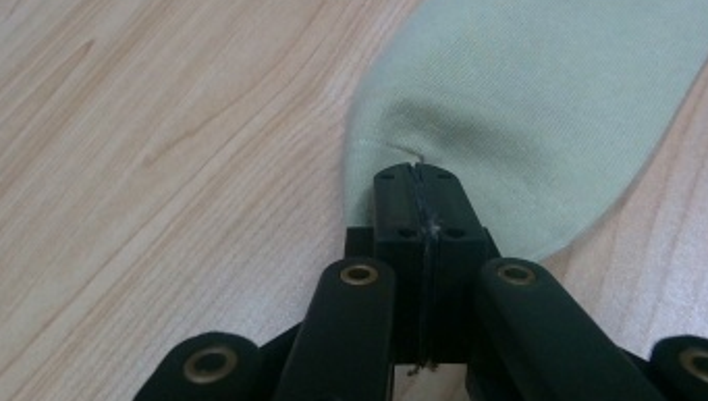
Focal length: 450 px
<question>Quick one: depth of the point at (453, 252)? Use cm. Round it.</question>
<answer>Looking through the camera, the point at (453, 252) is about 7 cm away.</answer>
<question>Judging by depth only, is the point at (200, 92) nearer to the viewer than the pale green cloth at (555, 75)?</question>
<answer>no</answer>
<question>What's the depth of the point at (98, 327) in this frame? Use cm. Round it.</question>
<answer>The point at (98, 327) is at a depth of 12 cm.</answer>
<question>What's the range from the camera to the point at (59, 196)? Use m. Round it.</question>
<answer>The camera is separated from the point at (59, 196) by 0.14 m.</answer>
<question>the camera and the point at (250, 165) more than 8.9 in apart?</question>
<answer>no</answer>
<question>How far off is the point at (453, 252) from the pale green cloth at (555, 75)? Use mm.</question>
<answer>The real-world distance between the pale green cloth at (555, 75) and the point at (453, 252) is approximately 55 mm.</answer>
